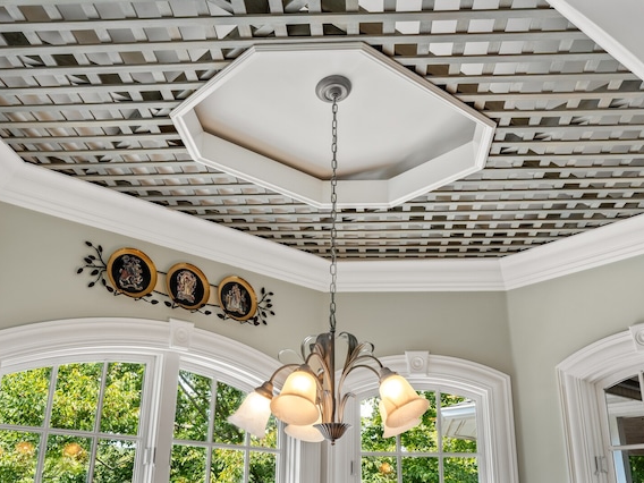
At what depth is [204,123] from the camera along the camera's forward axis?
313 cm

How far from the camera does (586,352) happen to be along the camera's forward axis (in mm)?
3697

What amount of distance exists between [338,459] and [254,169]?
1.72m

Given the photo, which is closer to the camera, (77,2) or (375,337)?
(77,2)

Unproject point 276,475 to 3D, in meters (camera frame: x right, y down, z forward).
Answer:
(-0.26, 1.31, 3.76)

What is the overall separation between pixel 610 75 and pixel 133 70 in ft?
5.89

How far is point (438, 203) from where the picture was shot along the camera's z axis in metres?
3.51

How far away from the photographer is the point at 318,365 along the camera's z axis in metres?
4.04

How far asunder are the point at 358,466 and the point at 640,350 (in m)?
1.66

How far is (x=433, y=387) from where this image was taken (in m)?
4.03

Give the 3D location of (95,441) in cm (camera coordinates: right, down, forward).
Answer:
(-108, 96, 322)

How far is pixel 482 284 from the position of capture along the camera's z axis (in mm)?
4188

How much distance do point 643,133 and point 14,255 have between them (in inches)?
115

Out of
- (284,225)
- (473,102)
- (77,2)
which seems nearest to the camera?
(77,2)

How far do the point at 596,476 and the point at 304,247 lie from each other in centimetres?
207

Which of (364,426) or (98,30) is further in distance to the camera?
(364,426)

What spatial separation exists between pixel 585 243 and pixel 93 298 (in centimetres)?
270

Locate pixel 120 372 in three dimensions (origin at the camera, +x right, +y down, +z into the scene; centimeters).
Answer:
(-102, 66, 339)

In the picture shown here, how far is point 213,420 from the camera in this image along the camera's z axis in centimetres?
362

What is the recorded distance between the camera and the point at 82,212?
11.1ft

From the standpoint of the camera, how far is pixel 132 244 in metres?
3.52

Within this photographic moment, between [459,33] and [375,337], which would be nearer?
[459,33]

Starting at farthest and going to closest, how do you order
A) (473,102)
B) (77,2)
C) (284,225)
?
(284,225) > (473,102) > (77,2)
